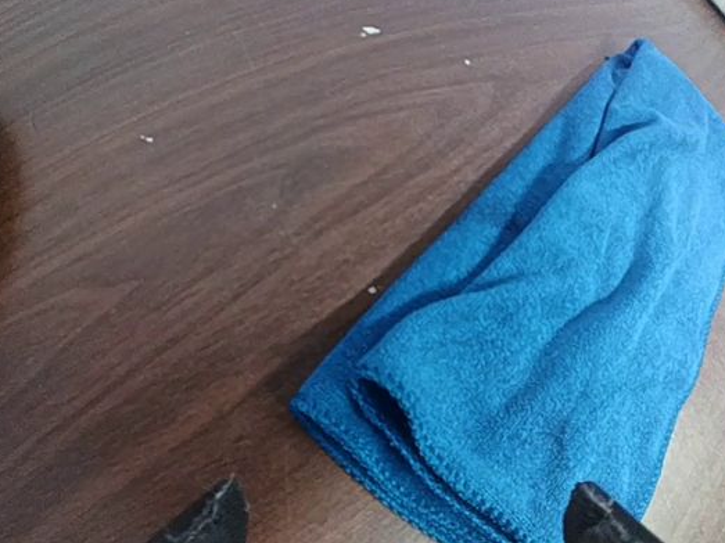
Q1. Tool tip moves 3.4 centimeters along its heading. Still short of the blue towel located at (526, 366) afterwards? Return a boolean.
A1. true

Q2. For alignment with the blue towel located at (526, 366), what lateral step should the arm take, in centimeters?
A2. right by 4.5 centimeters

